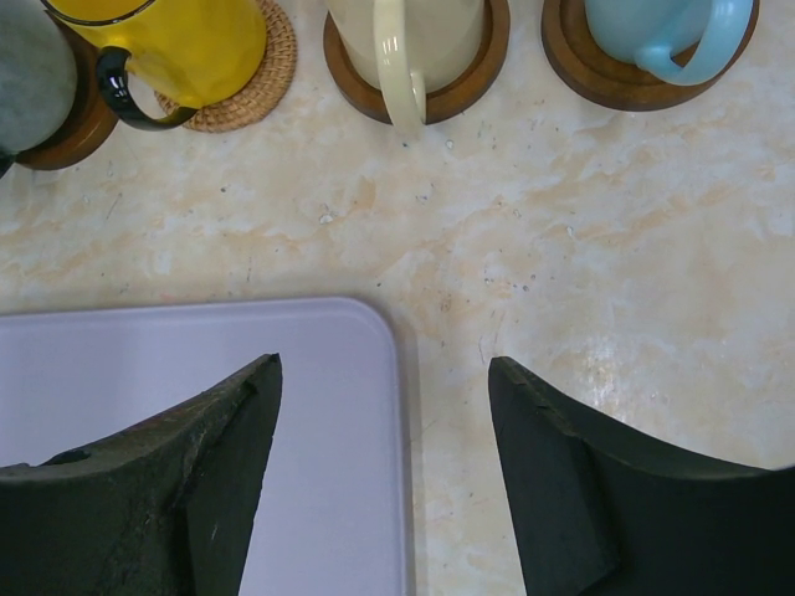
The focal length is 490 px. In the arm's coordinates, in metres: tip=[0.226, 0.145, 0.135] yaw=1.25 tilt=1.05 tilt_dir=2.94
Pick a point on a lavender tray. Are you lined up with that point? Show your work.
Lavender tray: at (188, 374)
Where the gripper would land if lowered straight down: (431, 376)
Gap right in the image ~ -0.146 m
Gap up in the image ~ 0.001 m
Image right, in the arm's axes = (cos(yaw), sin(yaw)) = (cos(1.25), sin(1.25)) = (0.315, 0.949)
Image up, in the arm's axes = (-sin(yaw), cos(yaw)) = (-0.949, 0.315)
Move = gap right * image right + gap up * image up = -0.146 * (0.315, 0.949) + 0.001 * (-0.949, 0.315) = (-0.047, -0.138) m
Target = tip + move = (0.226, 0.145) + (-0.047, -0.138) = (0.179, 0.007) m
Length of the move = sqrt((-0.047)**2 + (-0.138)**2) = 0.146 m
Lined up (within 0.02 m)? 0.146 >= 0.02, so no
